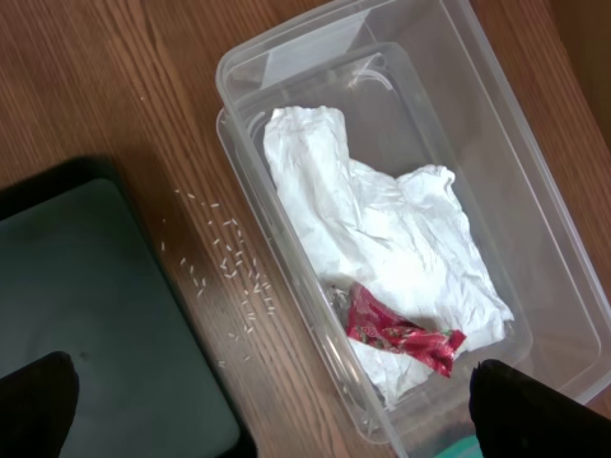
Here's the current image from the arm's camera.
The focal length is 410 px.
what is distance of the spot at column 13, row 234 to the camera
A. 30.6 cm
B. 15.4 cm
A.

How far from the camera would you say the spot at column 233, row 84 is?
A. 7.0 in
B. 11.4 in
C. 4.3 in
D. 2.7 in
B.

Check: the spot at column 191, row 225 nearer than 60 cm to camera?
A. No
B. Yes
B.

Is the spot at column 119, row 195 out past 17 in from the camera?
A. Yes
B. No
B.

